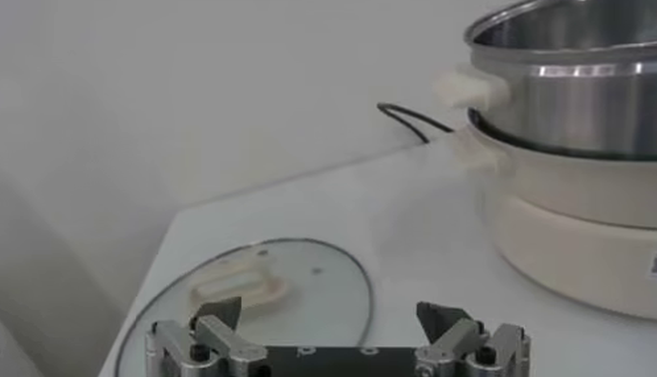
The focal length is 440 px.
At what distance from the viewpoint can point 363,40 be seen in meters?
0.666

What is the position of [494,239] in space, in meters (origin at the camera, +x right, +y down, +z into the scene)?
(0.170, 0.052, 0.453)

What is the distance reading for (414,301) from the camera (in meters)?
0.430

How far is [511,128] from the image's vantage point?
1.138 feet

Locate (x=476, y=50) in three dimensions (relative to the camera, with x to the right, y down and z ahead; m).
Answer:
(0.117, -0.109, 0.353)

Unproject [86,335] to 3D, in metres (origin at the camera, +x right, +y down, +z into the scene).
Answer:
(-0.514, 0.311, 0.881)

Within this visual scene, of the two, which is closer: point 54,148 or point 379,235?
point 379,235

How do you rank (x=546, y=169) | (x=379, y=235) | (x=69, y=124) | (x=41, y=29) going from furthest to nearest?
(x=69, y=124) > (x=41, y=29) > (x=379, y=235) > (x=546, y=169)

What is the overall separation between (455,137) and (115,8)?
517 millimetres

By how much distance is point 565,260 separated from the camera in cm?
36.2

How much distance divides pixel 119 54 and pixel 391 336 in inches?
22.15

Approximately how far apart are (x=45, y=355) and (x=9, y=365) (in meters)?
0.249

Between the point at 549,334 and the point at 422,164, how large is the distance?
363mm

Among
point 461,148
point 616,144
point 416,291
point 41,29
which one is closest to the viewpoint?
point 616,144

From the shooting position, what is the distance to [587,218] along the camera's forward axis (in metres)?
0.332

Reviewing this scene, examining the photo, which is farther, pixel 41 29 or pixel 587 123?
pixel 41 29

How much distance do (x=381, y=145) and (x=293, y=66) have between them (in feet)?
0.649

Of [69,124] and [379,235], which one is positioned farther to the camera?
[69,124]

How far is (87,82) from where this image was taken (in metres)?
0.659

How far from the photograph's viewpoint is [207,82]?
0.674m

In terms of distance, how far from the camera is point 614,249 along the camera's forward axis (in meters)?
0.327

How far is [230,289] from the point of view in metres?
0.446

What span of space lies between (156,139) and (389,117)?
387mm
